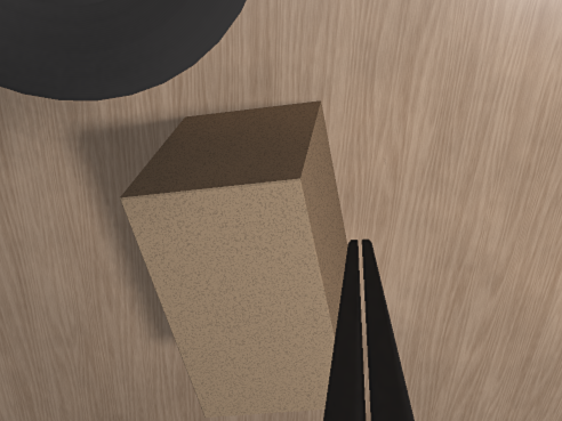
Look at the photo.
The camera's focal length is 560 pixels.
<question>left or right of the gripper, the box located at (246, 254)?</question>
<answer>left</answer>
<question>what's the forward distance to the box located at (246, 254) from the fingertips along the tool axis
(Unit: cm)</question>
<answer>10.0 cm</answer>
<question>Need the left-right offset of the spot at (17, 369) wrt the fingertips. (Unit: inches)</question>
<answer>left by 10.8 in</answer>
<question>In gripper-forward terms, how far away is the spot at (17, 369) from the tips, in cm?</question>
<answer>19.5 cm</answer>
